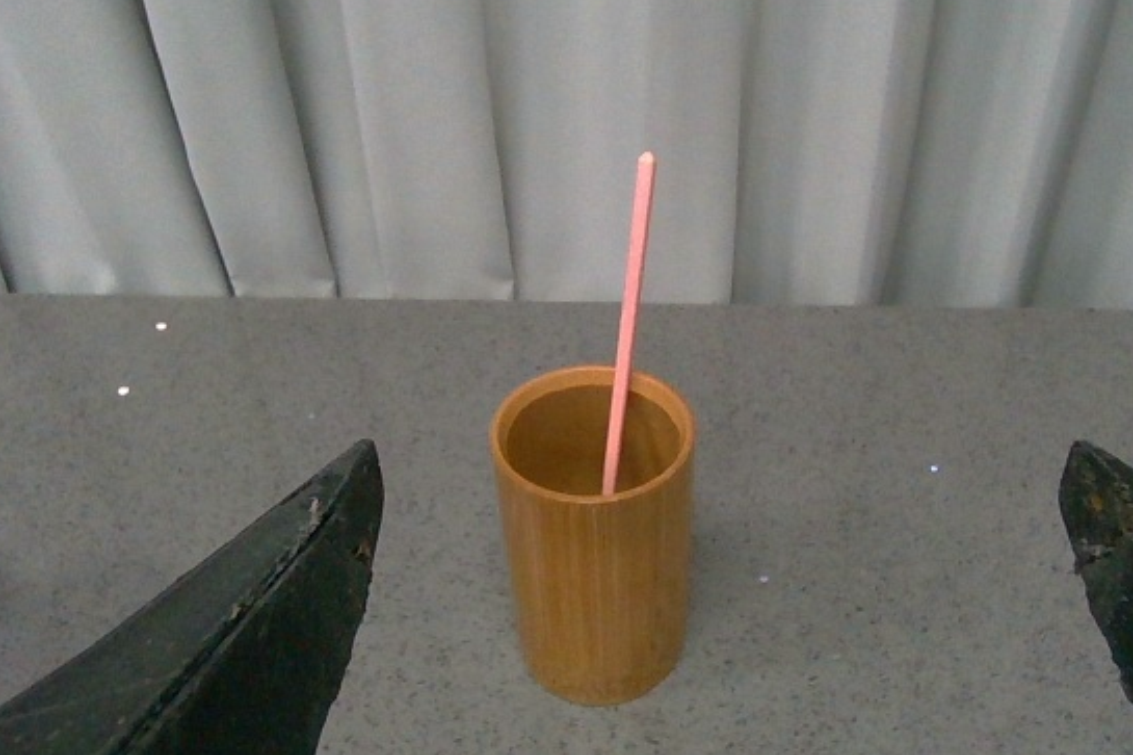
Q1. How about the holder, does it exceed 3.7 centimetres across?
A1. yes

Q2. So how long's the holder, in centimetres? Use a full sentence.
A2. The physical length of the holder comes to roughly 15 centimetres.

